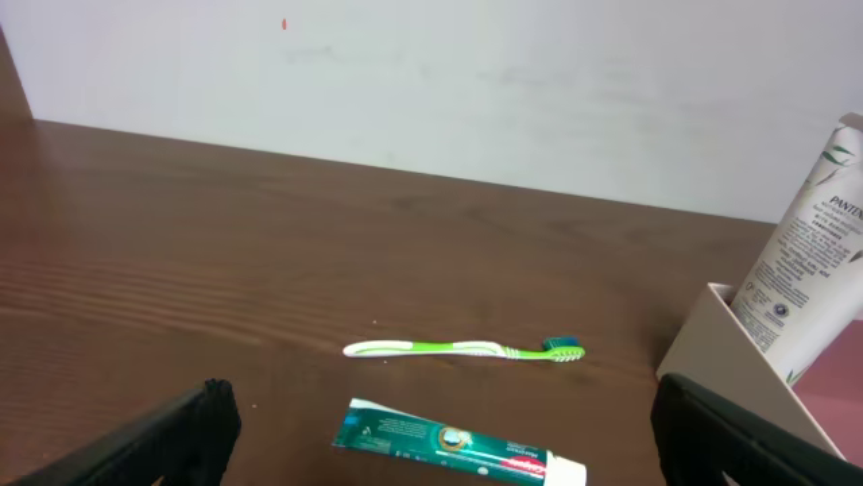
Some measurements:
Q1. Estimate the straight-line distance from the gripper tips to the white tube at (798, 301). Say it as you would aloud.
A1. Twenty-five centimetres

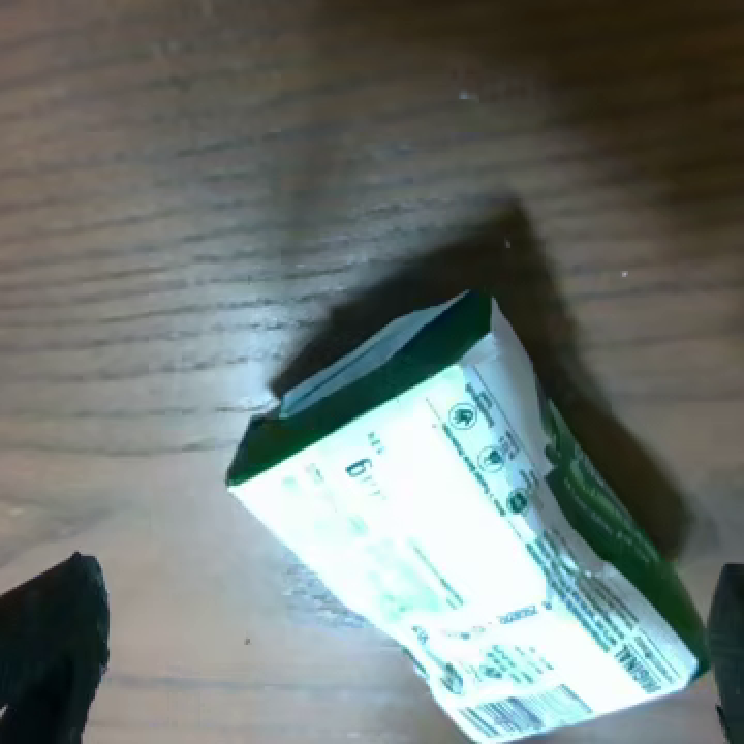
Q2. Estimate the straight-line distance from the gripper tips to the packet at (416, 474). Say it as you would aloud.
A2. Two centimetres

